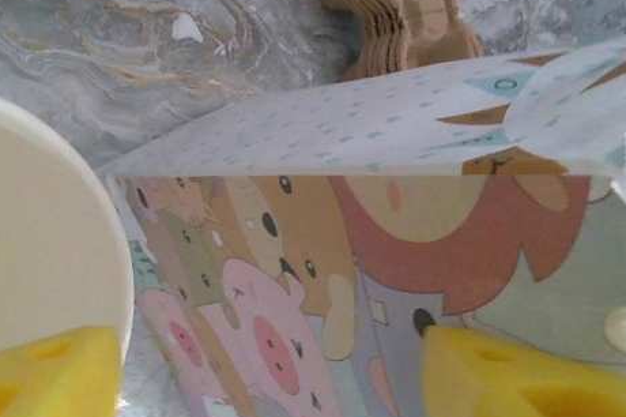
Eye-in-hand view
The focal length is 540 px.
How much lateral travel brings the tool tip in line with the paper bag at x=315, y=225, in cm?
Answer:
Right by 1.1 cm.
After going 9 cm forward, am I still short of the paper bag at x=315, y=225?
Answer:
No.
